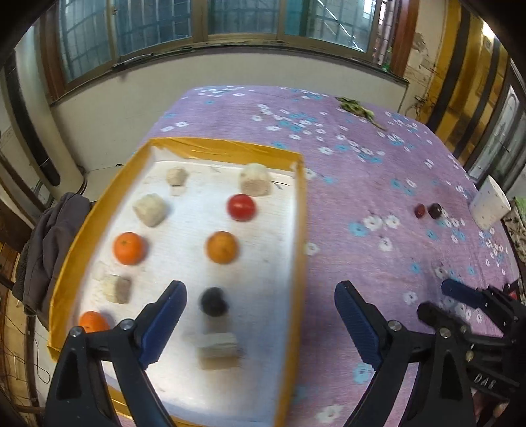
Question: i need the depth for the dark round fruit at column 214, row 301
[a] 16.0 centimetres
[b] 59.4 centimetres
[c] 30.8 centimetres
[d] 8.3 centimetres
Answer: a

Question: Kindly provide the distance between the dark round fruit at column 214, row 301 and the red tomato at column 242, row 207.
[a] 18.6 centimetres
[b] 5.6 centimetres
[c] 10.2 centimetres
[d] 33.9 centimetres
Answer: c

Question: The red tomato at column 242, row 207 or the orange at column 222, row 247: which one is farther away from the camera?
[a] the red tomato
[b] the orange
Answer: a

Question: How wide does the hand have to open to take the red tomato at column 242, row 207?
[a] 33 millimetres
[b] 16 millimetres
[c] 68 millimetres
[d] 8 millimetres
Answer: a

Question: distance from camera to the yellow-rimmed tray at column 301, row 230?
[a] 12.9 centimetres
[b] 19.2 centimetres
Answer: b

